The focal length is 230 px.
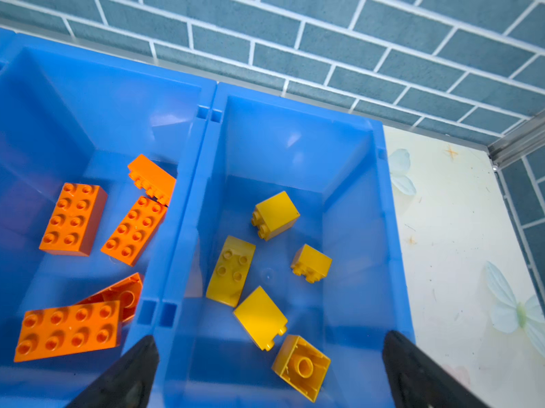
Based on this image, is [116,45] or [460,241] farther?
[116,45]

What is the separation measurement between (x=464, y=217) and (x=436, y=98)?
0.608 ft

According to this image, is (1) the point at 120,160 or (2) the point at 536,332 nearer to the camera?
(1) the point at 120,160

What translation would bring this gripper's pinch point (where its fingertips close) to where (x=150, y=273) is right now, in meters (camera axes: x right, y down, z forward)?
(-0.066, -0.016, 0.032)

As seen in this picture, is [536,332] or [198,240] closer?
[198,240]

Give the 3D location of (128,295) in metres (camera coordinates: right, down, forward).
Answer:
(-0.127, 0.076, 0.196)

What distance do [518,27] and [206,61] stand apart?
0.419m

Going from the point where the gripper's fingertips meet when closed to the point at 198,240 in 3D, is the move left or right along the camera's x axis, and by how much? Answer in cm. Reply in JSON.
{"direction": "left", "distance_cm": 4.5}

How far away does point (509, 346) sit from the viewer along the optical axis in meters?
0.283

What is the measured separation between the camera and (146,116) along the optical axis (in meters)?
0.219

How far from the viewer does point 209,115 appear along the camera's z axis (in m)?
0.181

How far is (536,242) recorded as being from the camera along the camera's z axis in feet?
1.303

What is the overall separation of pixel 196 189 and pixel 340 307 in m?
0.166

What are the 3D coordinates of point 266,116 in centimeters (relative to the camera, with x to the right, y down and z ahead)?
(-0.5, -7.3, 20.8)

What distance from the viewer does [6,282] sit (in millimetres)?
171

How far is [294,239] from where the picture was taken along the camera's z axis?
0.891 ft

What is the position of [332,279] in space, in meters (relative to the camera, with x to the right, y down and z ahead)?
(0.062, 0.074, 0.240)

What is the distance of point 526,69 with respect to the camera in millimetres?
343

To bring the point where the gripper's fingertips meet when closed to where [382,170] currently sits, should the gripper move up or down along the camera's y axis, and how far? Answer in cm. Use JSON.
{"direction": "up", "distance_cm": 7.9}

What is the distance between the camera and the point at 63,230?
201mm

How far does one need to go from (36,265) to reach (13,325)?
4.6 centimetres

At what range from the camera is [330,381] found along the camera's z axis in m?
0.210

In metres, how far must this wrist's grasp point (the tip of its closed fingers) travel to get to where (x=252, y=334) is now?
0.113

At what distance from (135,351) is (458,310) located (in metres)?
0.356

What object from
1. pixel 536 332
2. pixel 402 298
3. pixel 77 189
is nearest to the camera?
pixel 402 298

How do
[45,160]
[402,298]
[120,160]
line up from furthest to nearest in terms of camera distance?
[120,160], [45,160], [402,298]

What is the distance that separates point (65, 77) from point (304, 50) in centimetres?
29.3
